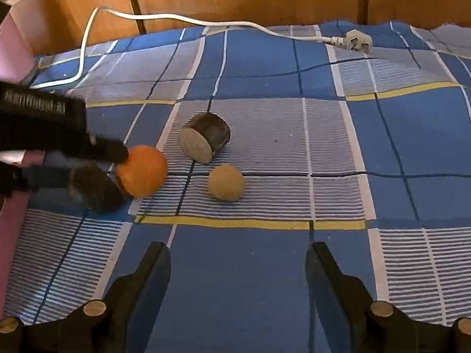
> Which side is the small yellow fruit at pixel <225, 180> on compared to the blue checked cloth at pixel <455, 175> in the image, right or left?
Left
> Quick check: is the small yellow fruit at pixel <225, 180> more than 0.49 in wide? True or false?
True
